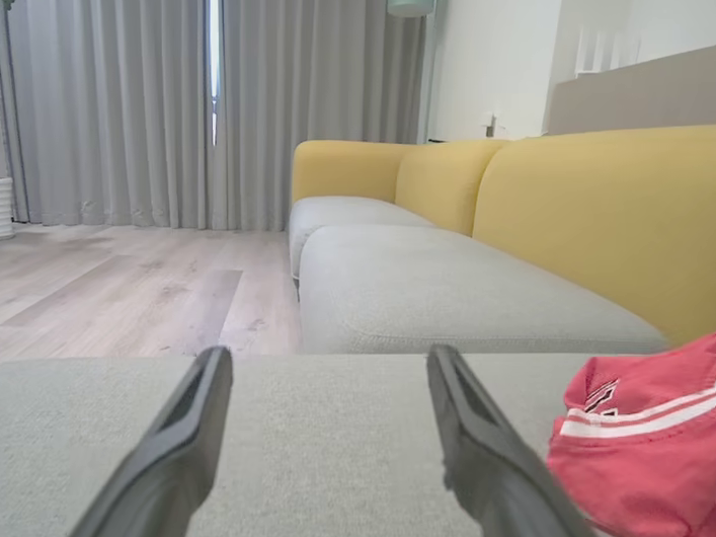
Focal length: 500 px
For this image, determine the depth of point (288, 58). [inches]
144.9
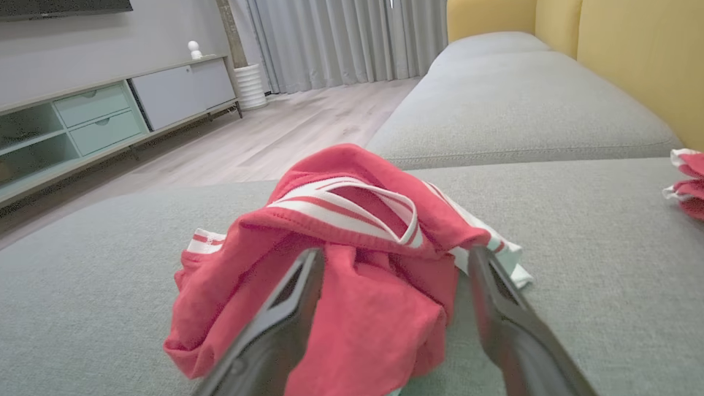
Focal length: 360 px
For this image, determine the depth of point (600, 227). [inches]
10.3
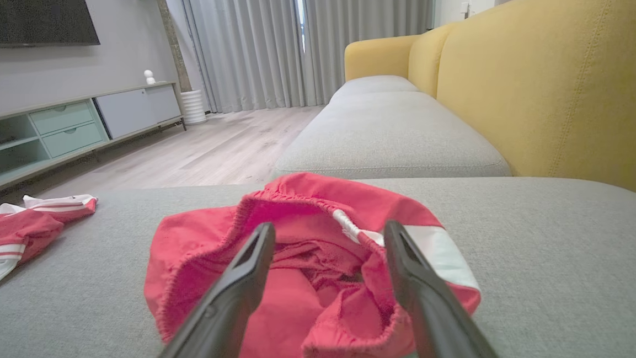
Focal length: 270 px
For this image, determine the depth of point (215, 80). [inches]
154.1
